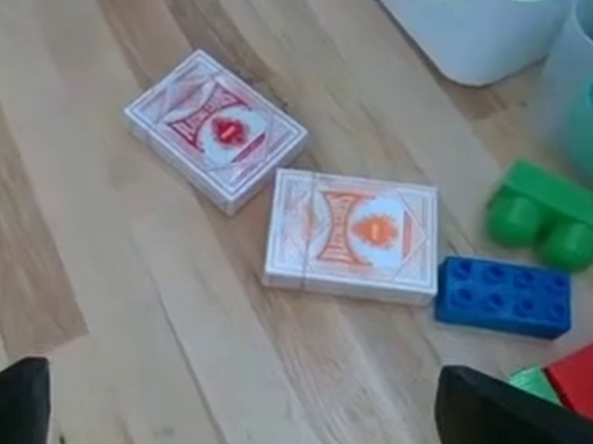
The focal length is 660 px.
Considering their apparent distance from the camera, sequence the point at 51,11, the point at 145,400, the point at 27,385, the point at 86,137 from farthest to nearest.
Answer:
the point at 51,11, the point at 86,137, the point at 145,400, the point at 27,385

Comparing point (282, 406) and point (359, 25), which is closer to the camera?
point (282, 406)

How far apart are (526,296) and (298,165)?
5.77 inches

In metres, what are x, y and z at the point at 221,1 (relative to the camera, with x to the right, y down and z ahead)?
(-0.054, -0.153, 0.470)

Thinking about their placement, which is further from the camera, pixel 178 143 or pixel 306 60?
pixel 306 60

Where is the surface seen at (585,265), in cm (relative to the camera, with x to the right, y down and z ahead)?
(15.2, 2.5, 38.5)

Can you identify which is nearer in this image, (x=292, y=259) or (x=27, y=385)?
(x=27, y=385)

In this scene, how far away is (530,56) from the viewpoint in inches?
17.35

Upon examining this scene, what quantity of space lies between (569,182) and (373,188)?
0.103 meters

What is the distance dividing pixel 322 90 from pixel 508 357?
19.7 cm

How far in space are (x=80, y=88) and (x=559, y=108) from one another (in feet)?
0.949

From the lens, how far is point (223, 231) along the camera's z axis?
0.387 metres

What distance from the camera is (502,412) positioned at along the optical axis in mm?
92

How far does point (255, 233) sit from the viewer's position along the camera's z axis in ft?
1.276

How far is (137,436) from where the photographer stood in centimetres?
32.6

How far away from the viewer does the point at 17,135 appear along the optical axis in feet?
1.315

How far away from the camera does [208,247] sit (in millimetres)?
381

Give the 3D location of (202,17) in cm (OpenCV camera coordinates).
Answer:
(-6.6, -14.0, 46.1)

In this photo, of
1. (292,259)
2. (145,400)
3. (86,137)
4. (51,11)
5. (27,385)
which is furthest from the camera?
(51,11)

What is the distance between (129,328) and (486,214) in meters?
0.217

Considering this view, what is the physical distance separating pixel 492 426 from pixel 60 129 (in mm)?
370

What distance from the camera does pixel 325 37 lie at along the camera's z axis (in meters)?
0.464

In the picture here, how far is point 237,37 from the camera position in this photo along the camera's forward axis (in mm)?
457
